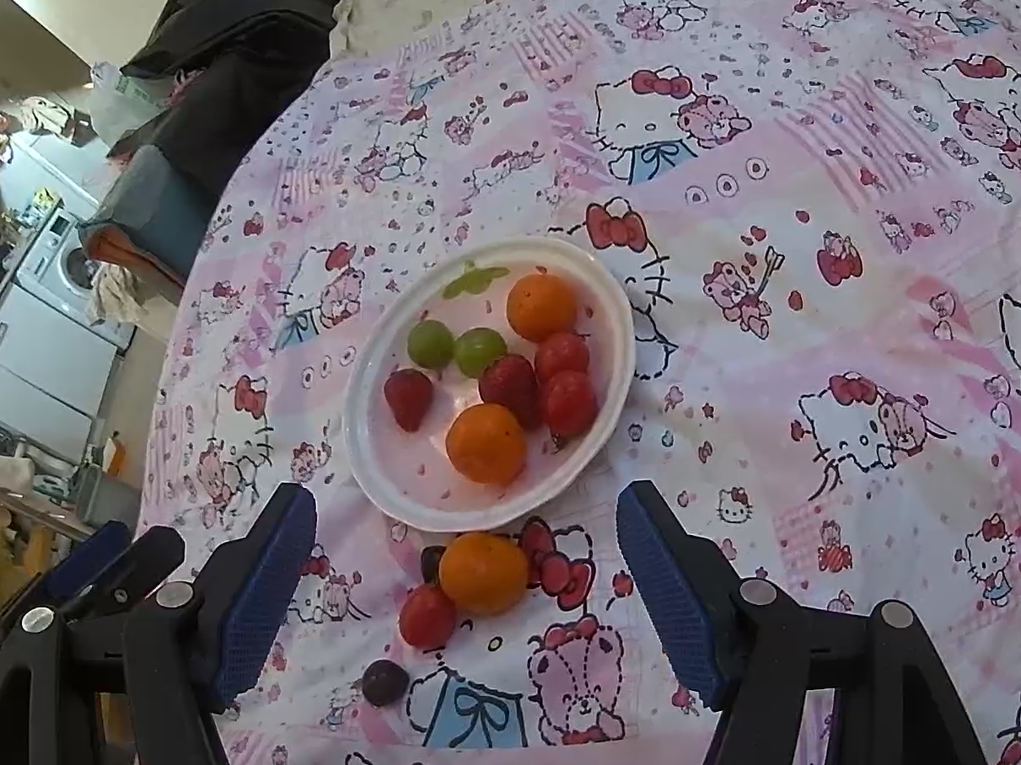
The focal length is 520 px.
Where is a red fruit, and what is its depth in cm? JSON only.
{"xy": [409, 393], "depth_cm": 33.3}
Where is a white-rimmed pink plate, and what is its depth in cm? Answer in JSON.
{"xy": [404, 473], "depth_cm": 31.9}
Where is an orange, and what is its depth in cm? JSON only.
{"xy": [484, 443], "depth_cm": 26.7}
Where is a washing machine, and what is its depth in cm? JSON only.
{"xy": [57, 272], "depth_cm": 211.5}
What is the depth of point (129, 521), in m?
1.30
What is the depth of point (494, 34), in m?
0.56
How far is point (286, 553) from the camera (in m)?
0.10
